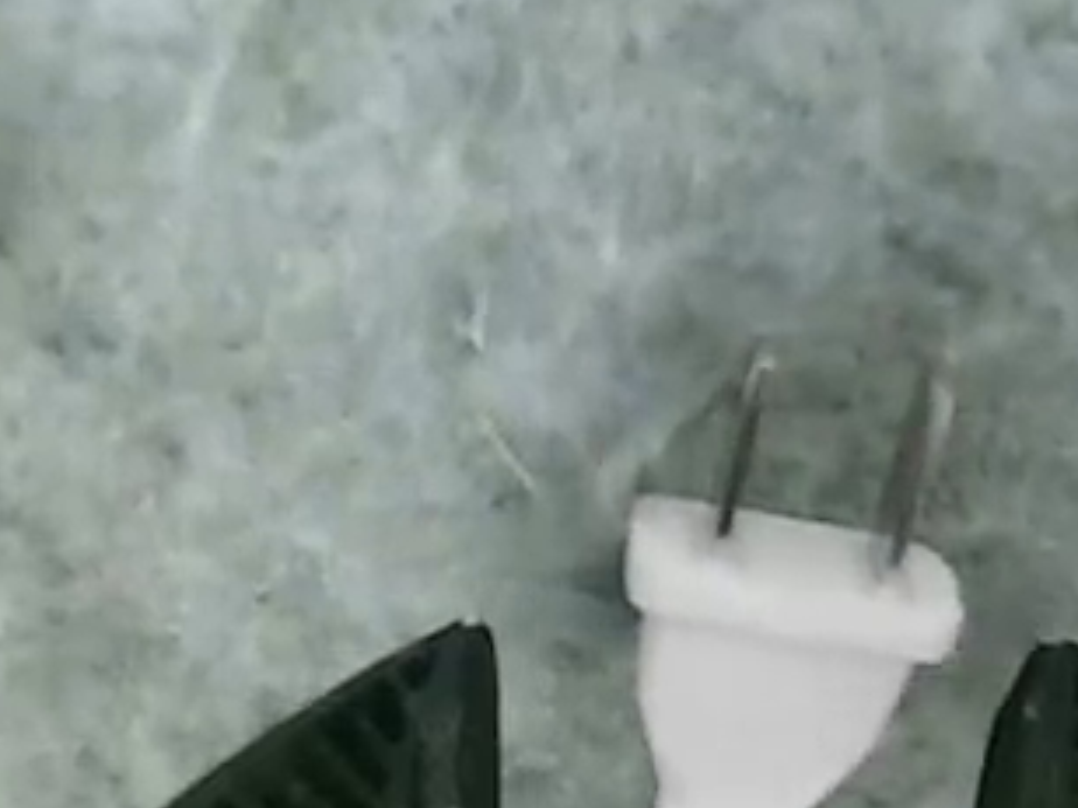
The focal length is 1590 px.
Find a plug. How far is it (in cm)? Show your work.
Location: (789, 627)
Opposite edges: (640, 668), (934, 662)
Apparent span = √((934 − 640)² + (668 − 662)²) = 294 px
Real span ≈ 2.4 cm
Distance from the camera = focal length × real span ÷ apparent span = 1590 × 2.4 ÷ 294 = 13.0 cm
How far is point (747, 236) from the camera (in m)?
0.121
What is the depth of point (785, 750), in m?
0.129
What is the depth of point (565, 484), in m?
0.129
